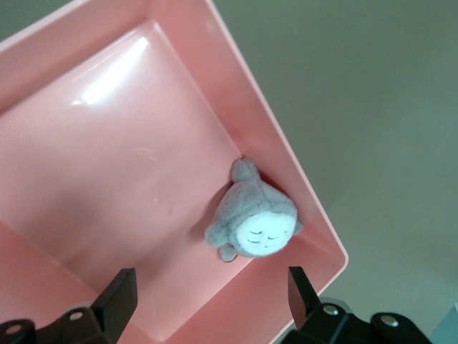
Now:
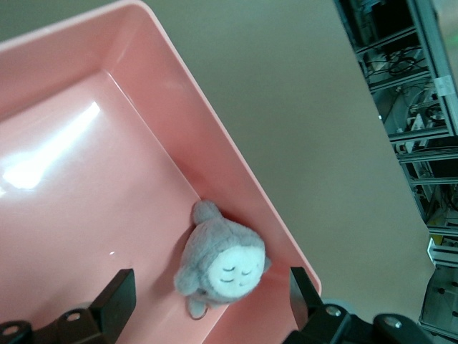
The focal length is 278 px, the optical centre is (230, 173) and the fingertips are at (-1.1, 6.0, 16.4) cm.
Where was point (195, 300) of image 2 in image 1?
[225, 249]
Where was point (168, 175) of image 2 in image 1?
[209, 126]
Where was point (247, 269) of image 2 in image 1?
[274, 234]
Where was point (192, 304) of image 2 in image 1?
[223, 251]
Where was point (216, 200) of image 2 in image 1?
[256, 160]
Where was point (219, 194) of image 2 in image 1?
[258, 155]
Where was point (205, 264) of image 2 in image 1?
[233, 225]
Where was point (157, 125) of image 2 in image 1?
[199, 77]
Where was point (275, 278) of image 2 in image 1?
[305, 241]
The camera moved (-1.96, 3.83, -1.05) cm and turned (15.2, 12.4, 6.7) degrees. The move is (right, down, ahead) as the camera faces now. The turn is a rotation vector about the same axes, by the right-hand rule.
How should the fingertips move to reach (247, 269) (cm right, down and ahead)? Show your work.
Same point in image 1: (274, 234)
Lens distortion: small
With the camera's turn undone = (274, 234) rotated by (-15.2, -12.4, -6.7) degrees = (227, 314)
Disparity in y = 314 - 269 = 45 px
Pixels from centre = 314 - 173 = 141 px
Depth = (focal length * move down - pixels from centre * move ahead) / disparity = (278 * 3.83 - 141 * (-1.05)) / 45 = (1064.74 - (-148.05)) / 45 = 1212.79 / 45 = 27.0 cm
Right of the camera = (x - centre x) * depth / focal length = (247 - 230) * 27.0 / 278 = 1.7 cm
Down from the camera = (y - centre y) * depth / focal length = (269 - 173) * 27.0 / 278 = 9.3 cm
Offset = (right, down, depth) - fingertips = (1.7, 9.3, 27.0) - (-1.1, 6.0, 16.4) = (2.8, 3.3, 10.6) cm
Between the fingers? no
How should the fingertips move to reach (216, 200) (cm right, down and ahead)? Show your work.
Same point in image 1: (256, 160)
Lens distortion: small
With the camera's turn undone = (256, 160) rotated by (-15.2, -12.4, -6.7) degrees = (198, 236)
Disparity in y = 236 - 200 = 36 px
Pixels from centre = 236 - 173 = 63 px
Depth = (focal length * move down - pixels from centre * move ahead) / disparity = (278 * 3.83 - 63 * (-1.05)) / 36 = (1064.74 - (-66.15)) / 36 = 1130.89 / 36 = 31.4 cm
Right of the camera = (x - centre x) * depth / focal length = (216 - 230) * 31.4 / 278 = -1.6 cm
Down from the camera = (y - centre y) * depth / focal length = (200 - 173) * 31.4 / 278 = 3.0 cm
Offset = (right, down, depth) - fingertips = (-1.6, 3.0, 31.4) - (-1.1, 6.0, 16.4) = (-0.5, -3.0, 15.0) cm
Between the fingers? no
